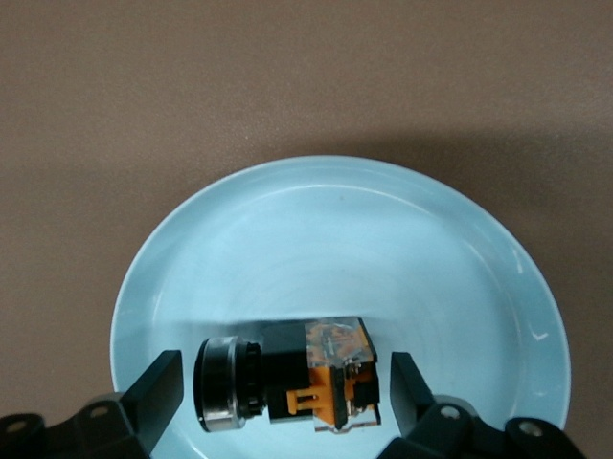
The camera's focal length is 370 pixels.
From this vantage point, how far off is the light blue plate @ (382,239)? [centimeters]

~15.1 centimeters

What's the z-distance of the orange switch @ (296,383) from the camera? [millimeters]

~132 millimeters

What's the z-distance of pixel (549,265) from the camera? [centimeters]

~15.0 centimeters

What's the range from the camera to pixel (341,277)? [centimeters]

~15.6 centimeters

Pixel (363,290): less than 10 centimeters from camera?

no

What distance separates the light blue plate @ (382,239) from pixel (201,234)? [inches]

~3.0 inches

